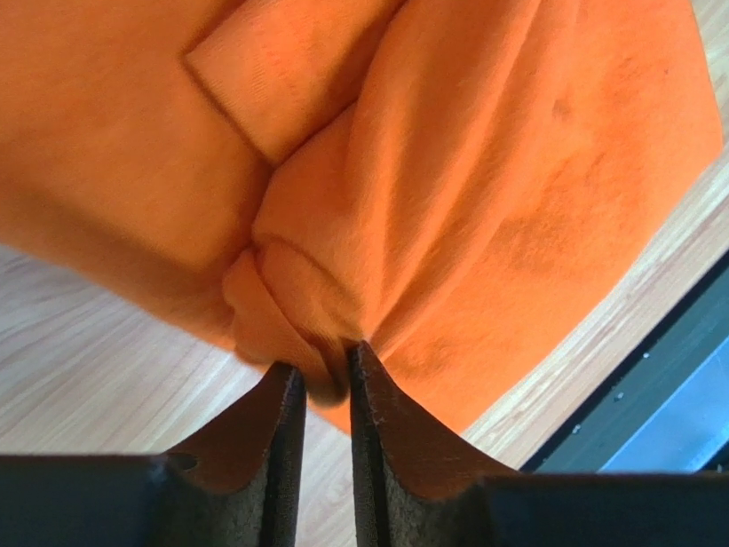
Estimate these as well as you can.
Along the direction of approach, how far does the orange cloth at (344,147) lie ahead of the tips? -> 0.8 in
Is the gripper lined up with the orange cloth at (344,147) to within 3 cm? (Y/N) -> N
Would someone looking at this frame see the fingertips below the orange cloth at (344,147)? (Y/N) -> Y
